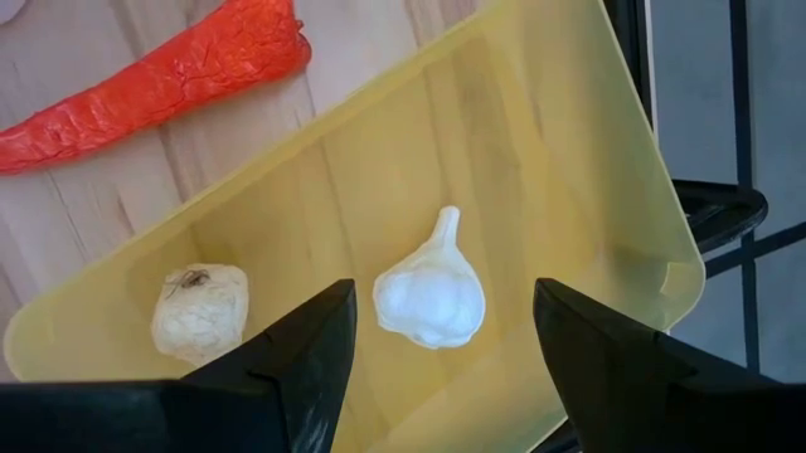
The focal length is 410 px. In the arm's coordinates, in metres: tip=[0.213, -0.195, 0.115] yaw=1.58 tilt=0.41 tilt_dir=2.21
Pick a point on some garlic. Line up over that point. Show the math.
Garlic: pixel (426, 291)
Where the gripper would land: (350, 235)
Error right in the picture: about 0.024 m
Error up in the picture: about -0.020 m
Picture right, in the arm's axes = (cos(yaw), sin(yaw)) = (cos(1.58), sin(1.58)) = (-0.009, 1.000)
Picture up, in the arm's axes = (-sin(yaw), cos(yaw)) = (-1.000, -0.009)
Move = error right * picture right + error up * picture up = 0.024 * (-0.009, 1.000) + (-0.020) * (-1.000, -0.009) = (0.020, 0.024) m
New position = tip + move = (0.213, -0.195) + (0.020, 0.024) = (0.233, -0.171) m
Distance to move = sqrt(0.020^2 + 0.024^2) = 0.031 m
Lined up before the move (within 0.02 m)? 0.031 >= 0.02, so no
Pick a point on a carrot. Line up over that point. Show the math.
Carrot: pixel (242, 49)
Where the gripper would land: (350, 235)
Error right in the picture: about -0.050 m
Error up in the picture: about 0.081 m
Picture right, in the arm's axes = (cos(yaw), sin(yaw)) = (cos(1.58), sin(1.58)) = (-0.009, 1.000)
Picture up, in the arm's axes = (-sin(yaw), cos(yaw)) = (-1.000, -0.009)
Move = error right * picture right + error up * picture up = -0.050 * (-0.009, 1.000) + 0.081 * (-1.000, -0.009) = (-0.081, -0.051) m
New position = tip + move = (0.213, -0.195) + (-0.081, -0.051) = (0.132, -0.246) m
Distance to move = sqrt((-0.081)^2 + (-0.051)^2) = 0.096 m
Lined up before the move (within 0.02 m)? 0.096 >= 0.02, so no
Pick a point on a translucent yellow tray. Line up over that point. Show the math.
Translucent yellow tray: pixel (496, 130)
Where the gripper would land: (350, 235)
Error right in the picture: about 0.086 m
Error up in the picture: about 0.058 m
Picture right, in the arm's axes = (cos(yaw), sin(yaw)) = (cos(1.58), sin(1.58)) = (-0.009, 1.000)
Picture up, in the arm's axes = (-sin(yaw), cos(yaw)) = (-1.000, -0.009)
Move = error right * picture right + error up * picture up = 0.086 * (-0.009, 1.000) + 0.058 * (-1.000, -0.009) = (-0.059, 0.085) m
New position = tip + move = (0.213, -0.195) + (-0.059, 0.085) = (0.154, -0.110) m
Distance to move = sqrt((-0.059)^2 + 0.085^2) = 0.103 m
Lined up before the move (within 0.02 m)? 0.103 >= 0.02, so no
